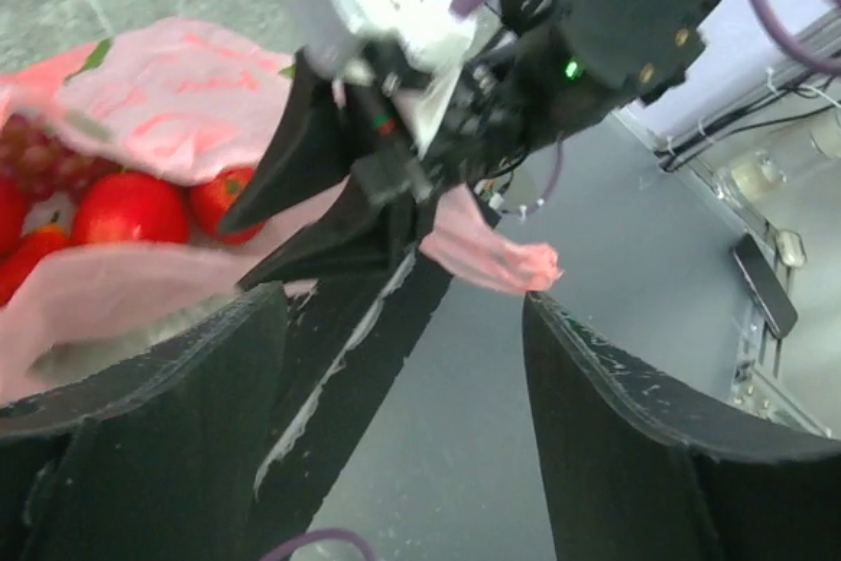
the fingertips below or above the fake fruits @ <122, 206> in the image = below
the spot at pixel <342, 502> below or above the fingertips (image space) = below
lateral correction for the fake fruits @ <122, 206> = left
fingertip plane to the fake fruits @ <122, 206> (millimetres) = 183
